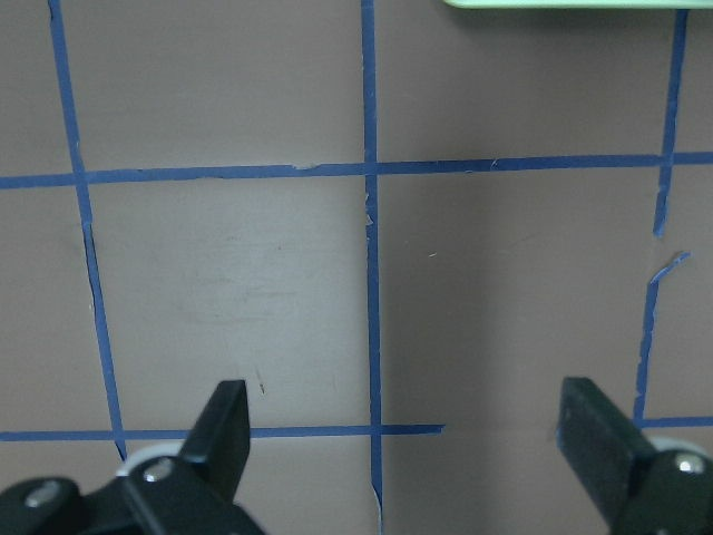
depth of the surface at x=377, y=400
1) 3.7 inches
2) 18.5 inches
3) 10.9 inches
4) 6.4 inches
2) 18.5 inches
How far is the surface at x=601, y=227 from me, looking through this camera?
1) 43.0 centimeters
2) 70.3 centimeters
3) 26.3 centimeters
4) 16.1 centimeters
1) 43.0 centimeters
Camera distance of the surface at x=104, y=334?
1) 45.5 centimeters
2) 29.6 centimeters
1) 45.5 centimeters
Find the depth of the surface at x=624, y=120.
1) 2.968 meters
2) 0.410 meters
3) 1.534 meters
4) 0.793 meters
2) 0.410 meters
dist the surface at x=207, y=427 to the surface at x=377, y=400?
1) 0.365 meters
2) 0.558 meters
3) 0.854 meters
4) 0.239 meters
1) 0.365 meters
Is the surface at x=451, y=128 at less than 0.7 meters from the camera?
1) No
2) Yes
2) Yes
